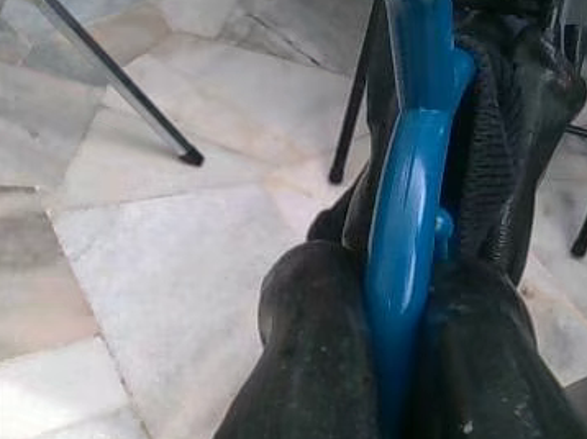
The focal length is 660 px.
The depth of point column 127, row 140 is 1143 millimetres.
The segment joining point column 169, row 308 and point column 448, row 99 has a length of 912 millimetres.
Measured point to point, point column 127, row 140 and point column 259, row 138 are 225 millimetres apart.
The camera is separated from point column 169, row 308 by 963 millimetres.
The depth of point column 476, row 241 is 120 millimetres.
